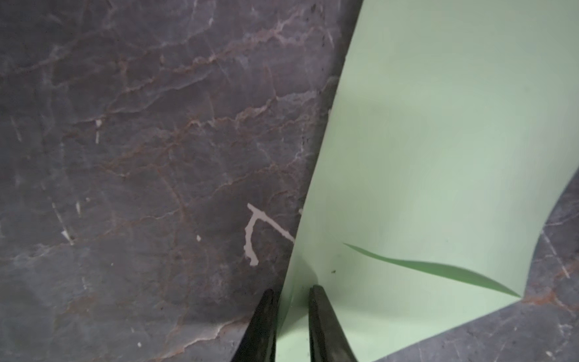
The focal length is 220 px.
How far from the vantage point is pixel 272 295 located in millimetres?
94

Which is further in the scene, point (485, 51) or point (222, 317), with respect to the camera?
point (222, 317)

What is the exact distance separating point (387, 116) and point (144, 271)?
0.378 feet

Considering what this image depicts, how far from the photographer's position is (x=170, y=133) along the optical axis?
8.5 centimetres

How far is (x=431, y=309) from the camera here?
98 mm

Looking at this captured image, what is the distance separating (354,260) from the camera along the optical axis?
0.094 meters

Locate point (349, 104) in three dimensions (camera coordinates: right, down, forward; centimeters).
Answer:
(2.3, -2.7, 8.2)

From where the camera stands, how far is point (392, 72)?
0.080 meters

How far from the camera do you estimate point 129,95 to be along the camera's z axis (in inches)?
3.23

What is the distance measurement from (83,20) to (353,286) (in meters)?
0.140

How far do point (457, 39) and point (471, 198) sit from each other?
0.186 feet

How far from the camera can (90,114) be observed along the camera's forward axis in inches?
3.29

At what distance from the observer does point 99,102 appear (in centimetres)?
8.3

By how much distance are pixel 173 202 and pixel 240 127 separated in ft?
0.130

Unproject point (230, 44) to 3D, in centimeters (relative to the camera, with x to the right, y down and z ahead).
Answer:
(-2.1, -4.6, 7.9)

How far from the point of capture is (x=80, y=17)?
0.077 metres

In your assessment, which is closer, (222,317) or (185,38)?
(185,38)

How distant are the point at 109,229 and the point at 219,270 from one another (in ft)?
0.155

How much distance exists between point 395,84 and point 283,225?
2.61 inches

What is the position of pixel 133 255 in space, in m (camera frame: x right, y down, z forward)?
(-0.065, 0.029, 0.094)
